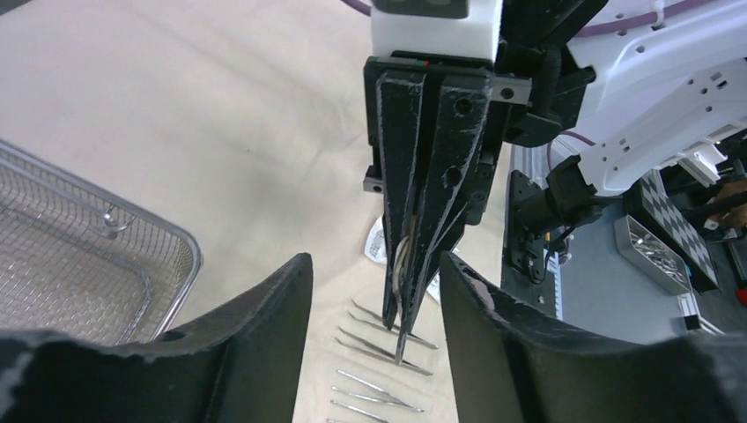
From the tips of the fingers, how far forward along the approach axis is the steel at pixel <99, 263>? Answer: 7.7 cm
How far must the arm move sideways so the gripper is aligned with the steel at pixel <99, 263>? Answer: 21.5 cm left
